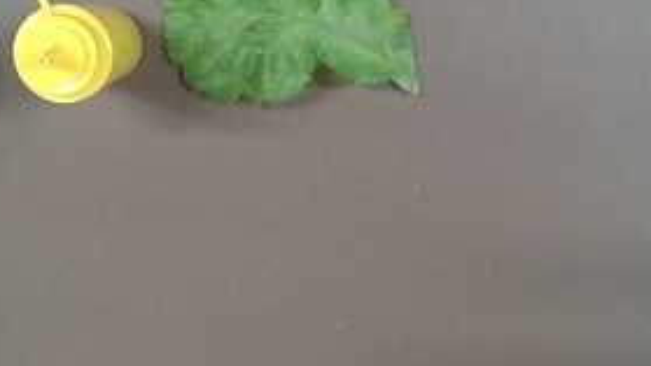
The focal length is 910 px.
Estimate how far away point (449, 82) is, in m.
0.585
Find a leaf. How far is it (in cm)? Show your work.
Position in the image: (260, 8)
Edge pixels: (167, 19), (393, 1)
Size in the image = √((393 − 167)² + (19 − 1)²) = 227 px
Real size ≈ 14.2 cm
Depth = focal length × real size ÷ size in the image = 910 × 14.2 ÷ 227 = 56.9 cm
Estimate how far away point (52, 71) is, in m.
0.426
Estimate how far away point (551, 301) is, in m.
0.612
